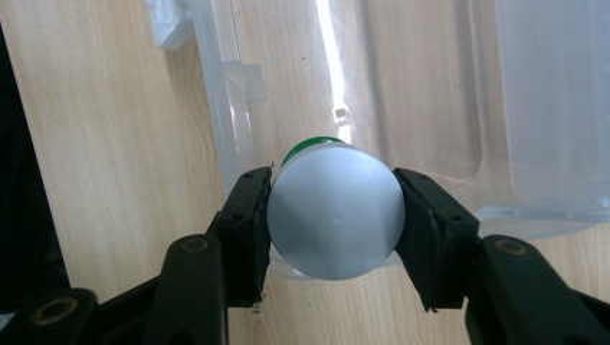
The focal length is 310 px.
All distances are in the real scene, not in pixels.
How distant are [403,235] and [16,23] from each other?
0.29 meters

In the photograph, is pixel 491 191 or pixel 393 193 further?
pixel 491 191

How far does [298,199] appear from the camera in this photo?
8.3cm

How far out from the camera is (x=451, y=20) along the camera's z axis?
23.6cm

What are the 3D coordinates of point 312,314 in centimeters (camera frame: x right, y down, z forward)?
(0.7, 11.4, 24.9)

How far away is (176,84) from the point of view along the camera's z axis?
22.7 centimetres

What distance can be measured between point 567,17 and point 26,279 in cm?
58.3

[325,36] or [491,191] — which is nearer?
[325,36]

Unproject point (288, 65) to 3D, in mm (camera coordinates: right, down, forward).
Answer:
(-12, -79, 230)

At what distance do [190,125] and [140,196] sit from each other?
2.57 inches

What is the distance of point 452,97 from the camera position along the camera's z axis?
24.1cm

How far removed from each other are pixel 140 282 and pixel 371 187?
22.7cm

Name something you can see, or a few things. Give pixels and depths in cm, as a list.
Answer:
- round white-capped container [334, 209]: 8.2 cm

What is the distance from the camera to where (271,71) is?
0.23 m

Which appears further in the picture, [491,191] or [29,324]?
[491,191]

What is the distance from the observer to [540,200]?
255 mm

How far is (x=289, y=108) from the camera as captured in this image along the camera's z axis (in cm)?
23.3

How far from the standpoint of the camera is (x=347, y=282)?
0.25 meters
